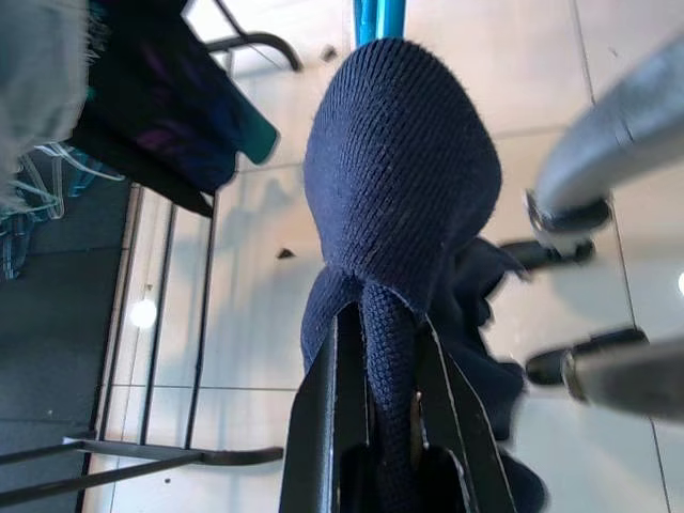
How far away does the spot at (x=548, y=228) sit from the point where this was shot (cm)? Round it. 53 cm.
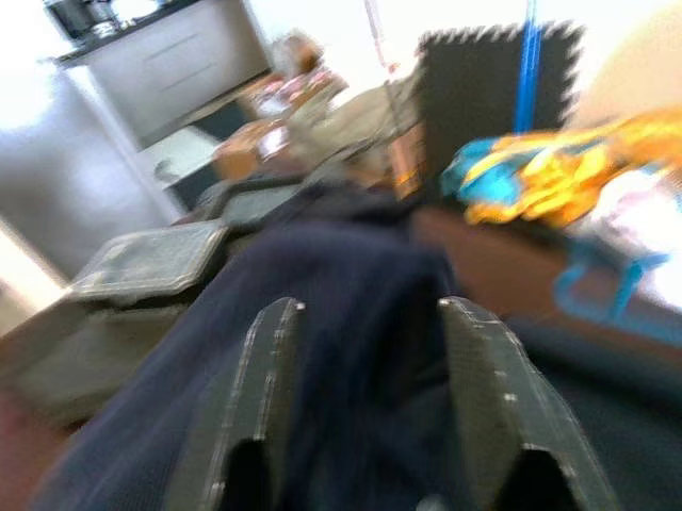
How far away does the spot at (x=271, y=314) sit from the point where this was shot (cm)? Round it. 9 cm.
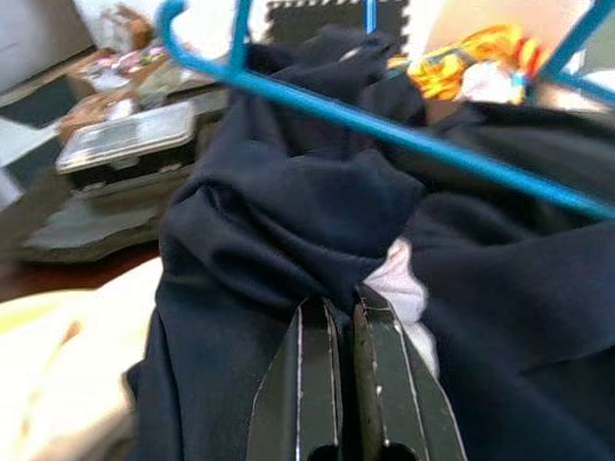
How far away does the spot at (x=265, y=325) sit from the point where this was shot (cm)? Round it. 11 cm.
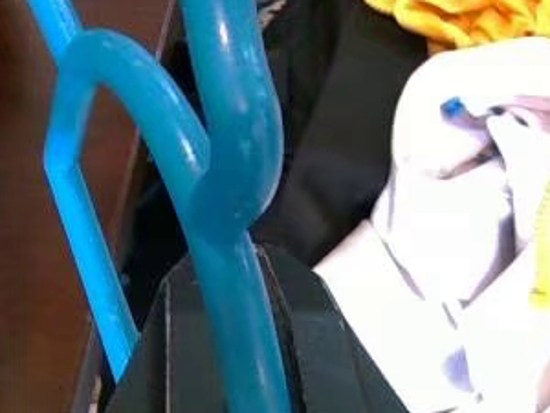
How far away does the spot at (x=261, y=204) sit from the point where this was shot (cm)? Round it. 7 cm.
